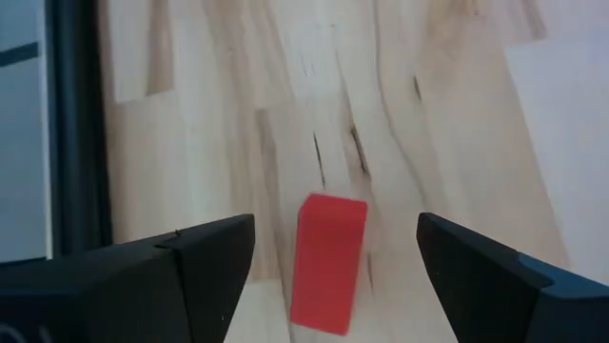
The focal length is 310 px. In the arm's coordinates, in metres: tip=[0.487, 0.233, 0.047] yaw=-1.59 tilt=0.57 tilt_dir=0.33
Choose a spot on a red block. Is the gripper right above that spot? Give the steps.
Red block: pixel (328, 262)
Where the gripper would land: (343, 228)
Error right in the picture ≈ -0.008 m
Error up in the picture ≈ -0.015 m
Picture right, in the arm's axes = (cos(yaw), sin(yaw)) = (cos(-1.59), sin(-1.59)) = (-0.019, -1.000)
Picture up, in the arm's axes = (-sin(yaw), cos(yaw)) = (1.000, -0.019)
Move = error right · picture right + error up · picture up = -0.008 · (-0.019, -1.000) + (-0.015) · (1.000, -0.019) = (-0.015, 0.008) m
Goal = tip + move = (0.487, 0.233) + (-0.015, 0.008) = (0.472, 0.241) m
Distance to move = √((-0.015)² + 0.008²) = 0.017 m
Lined up (within 0.02 m)? 0.017 < 0.02, so yes
